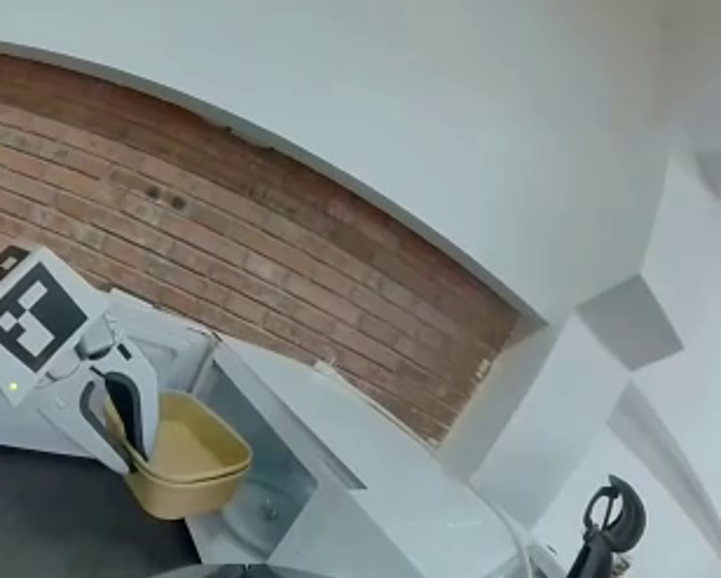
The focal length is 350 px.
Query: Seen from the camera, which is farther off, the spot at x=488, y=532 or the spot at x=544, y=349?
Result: the spot at x=544, y=349
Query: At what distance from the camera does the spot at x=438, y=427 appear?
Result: 114.8 centimeters
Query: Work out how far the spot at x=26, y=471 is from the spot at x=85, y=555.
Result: 15.3 centimeters
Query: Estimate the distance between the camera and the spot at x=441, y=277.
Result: 109.9 centimeters
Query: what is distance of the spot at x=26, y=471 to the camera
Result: 27.6 centimeters
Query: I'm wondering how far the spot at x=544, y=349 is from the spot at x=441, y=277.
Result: 36.7 centimeters
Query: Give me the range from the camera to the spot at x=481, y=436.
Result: 105.3 centimeters
